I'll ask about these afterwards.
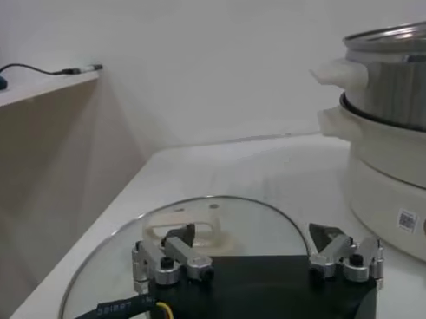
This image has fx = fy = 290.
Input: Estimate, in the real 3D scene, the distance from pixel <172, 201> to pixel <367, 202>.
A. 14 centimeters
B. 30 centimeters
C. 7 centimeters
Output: B. 30 centimeters
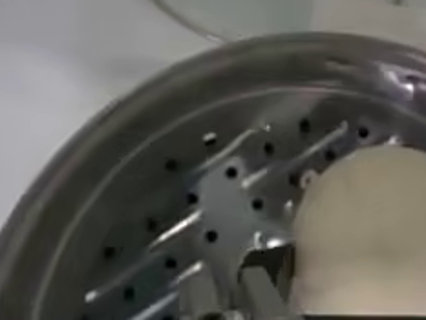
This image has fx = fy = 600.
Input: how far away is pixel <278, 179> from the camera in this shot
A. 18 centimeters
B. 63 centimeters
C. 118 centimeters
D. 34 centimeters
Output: D. 34 centimeters
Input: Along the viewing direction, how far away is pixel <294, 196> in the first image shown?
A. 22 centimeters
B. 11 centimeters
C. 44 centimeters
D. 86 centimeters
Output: C. 44 centimeters
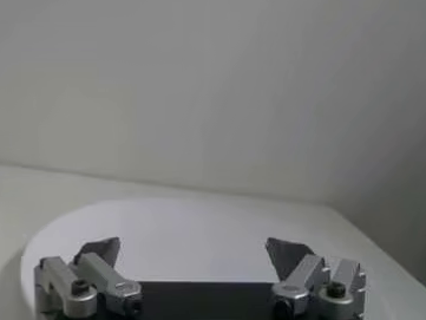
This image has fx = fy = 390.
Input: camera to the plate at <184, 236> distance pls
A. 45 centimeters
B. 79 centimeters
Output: A. 45 centimeters
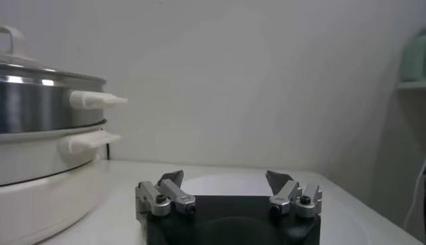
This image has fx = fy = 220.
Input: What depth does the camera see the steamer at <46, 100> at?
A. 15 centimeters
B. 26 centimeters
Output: B. 26 centimeters
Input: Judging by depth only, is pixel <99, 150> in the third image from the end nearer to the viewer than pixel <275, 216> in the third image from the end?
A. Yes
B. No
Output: A. Yes
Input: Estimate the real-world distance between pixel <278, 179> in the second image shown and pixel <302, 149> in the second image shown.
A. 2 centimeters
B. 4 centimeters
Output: A. 2 centimeters
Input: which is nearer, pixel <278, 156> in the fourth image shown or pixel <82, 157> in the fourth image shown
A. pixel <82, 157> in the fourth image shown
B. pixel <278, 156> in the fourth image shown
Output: A. pixel <82, 157> in the fourth image shown
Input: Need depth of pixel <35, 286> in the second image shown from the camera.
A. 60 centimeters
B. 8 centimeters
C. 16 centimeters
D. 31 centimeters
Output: D. 31 centimeters
